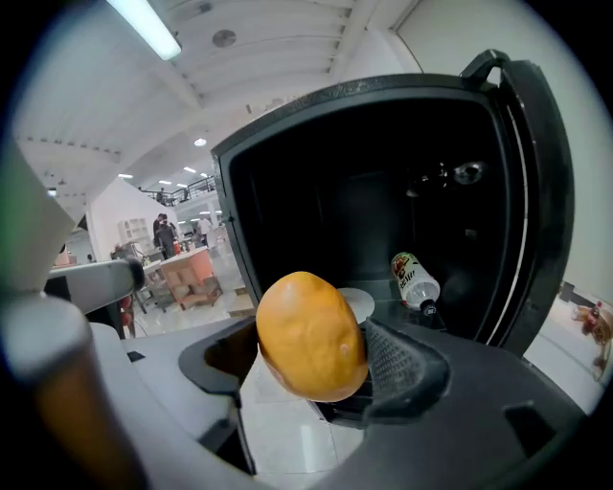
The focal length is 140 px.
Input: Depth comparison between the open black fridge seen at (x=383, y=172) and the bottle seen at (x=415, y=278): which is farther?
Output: The open black fridge.
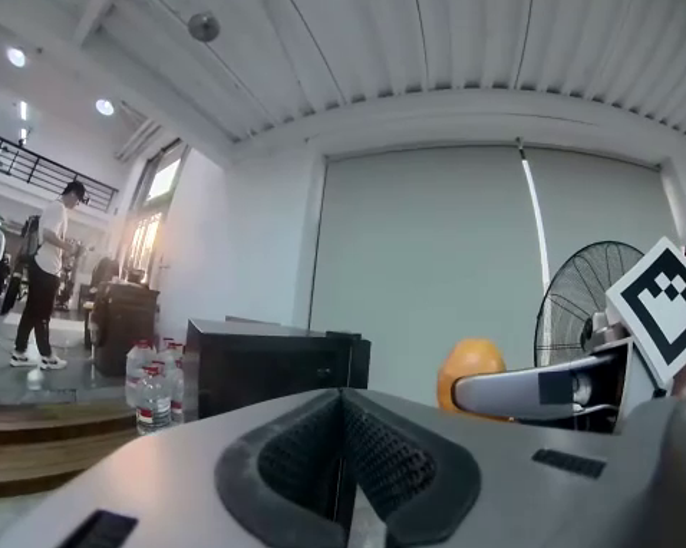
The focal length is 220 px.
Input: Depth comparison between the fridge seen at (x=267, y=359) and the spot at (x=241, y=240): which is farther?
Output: The spot at (x=241, y=240).
